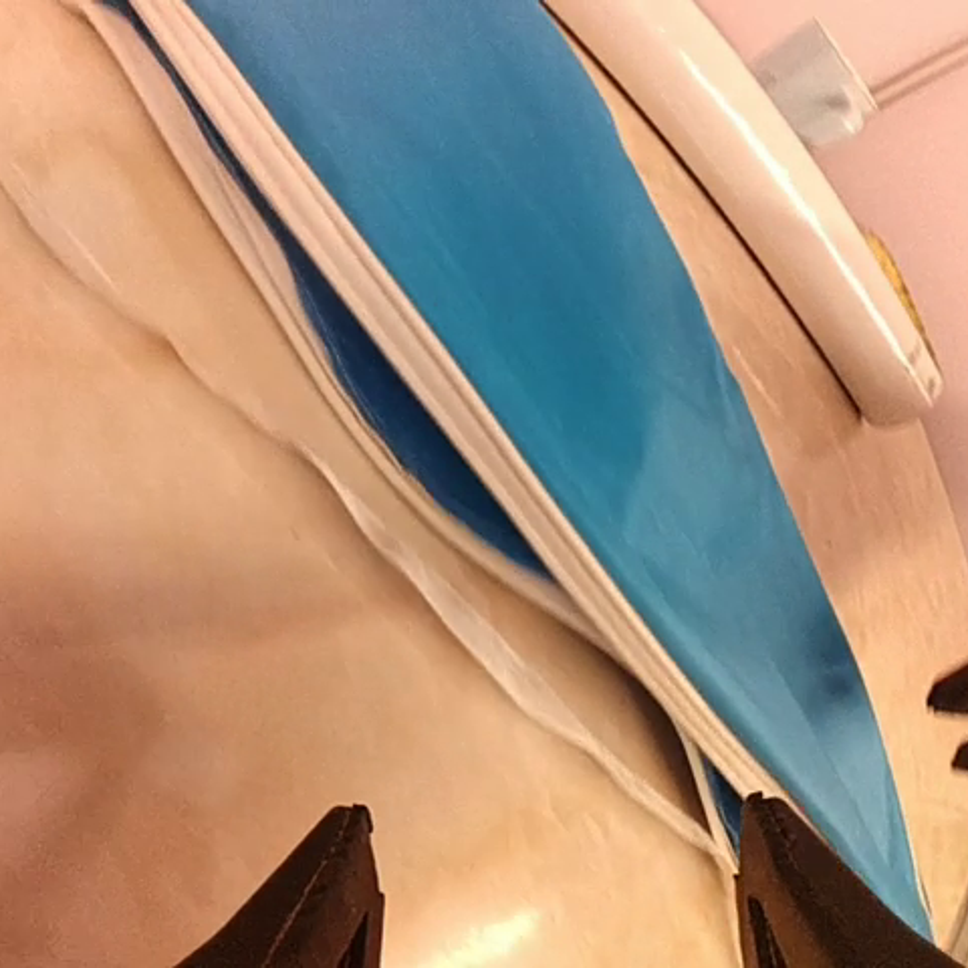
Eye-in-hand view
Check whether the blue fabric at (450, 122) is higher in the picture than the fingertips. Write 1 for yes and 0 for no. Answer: 1
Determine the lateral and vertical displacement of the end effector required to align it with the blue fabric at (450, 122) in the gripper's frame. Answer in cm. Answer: left 2.8 cm, then up 9.9 cm
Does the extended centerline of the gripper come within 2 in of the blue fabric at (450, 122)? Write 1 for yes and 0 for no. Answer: 0
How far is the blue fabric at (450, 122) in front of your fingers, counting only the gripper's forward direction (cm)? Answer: ~14.7 cm
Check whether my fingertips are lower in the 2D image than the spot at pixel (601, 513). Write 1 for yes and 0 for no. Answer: 1
